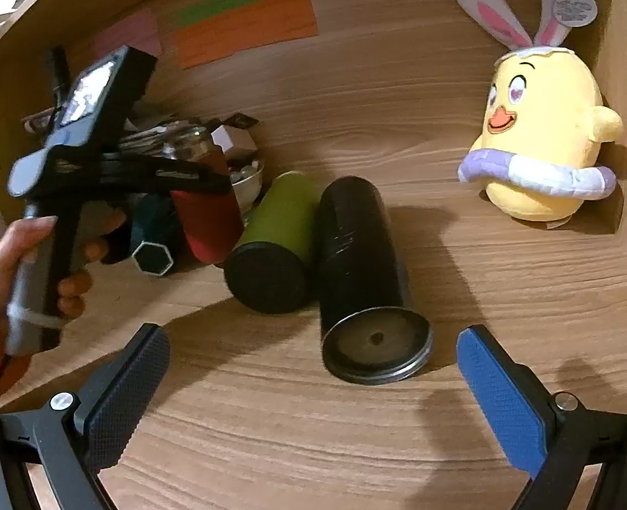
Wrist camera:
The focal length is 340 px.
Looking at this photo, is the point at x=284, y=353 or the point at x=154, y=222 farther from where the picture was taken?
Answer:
point at x=154, y=222
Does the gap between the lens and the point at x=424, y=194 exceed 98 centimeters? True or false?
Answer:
false
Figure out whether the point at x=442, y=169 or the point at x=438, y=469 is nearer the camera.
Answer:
point at x=438, y=469
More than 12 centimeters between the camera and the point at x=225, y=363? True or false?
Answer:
true
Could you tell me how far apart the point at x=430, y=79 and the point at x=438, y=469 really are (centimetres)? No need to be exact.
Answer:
40
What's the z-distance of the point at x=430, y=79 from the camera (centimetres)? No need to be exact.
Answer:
36
